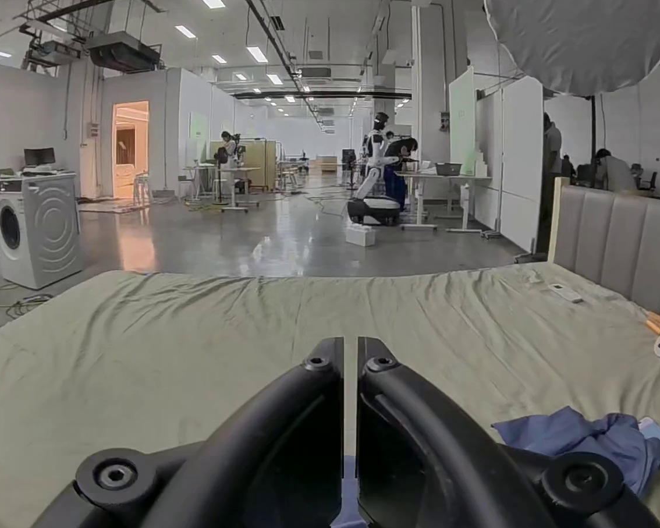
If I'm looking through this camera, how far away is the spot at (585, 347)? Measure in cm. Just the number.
67
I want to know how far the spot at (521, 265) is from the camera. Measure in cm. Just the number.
128
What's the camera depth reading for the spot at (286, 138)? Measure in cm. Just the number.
737
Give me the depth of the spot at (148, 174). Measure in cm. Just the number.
650
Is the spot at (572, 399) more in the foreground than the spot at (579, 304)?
Yes.
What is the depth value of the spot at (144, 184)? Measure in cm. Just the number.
601
